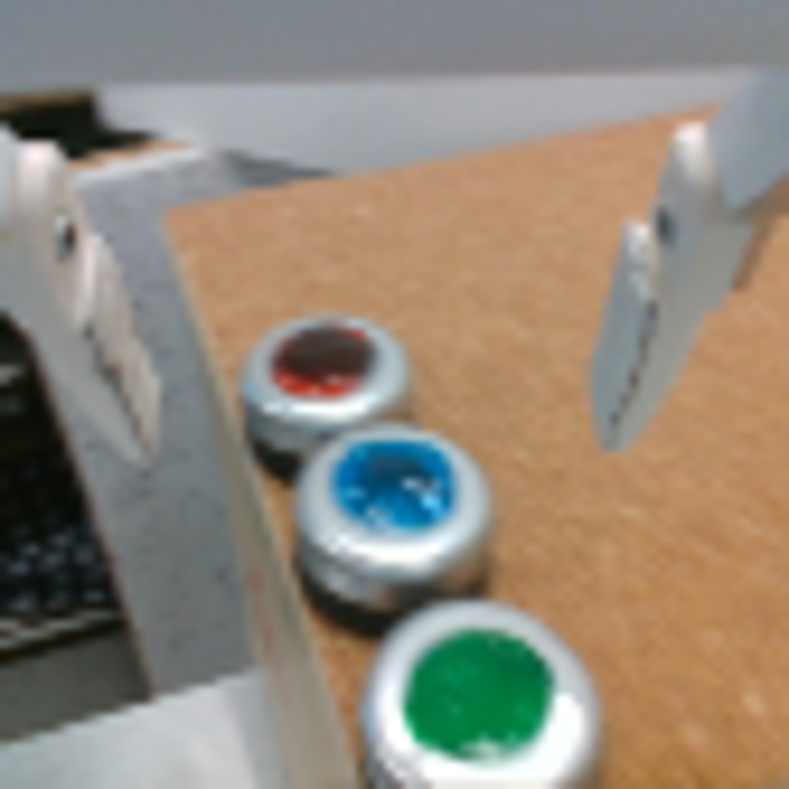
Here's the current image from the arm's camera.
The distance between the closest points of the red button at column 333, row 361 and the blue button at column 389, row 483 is 1.4 inches.
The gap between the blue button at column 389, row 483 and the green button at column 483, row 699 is 1.6 inches.
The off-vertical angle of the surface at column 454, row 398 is 90 degrees.
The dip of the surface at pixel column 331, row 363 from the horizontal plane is 3 degrees.
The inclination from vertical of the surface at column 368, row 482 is 71 degrees.
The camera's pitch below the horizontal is 41 degrees.
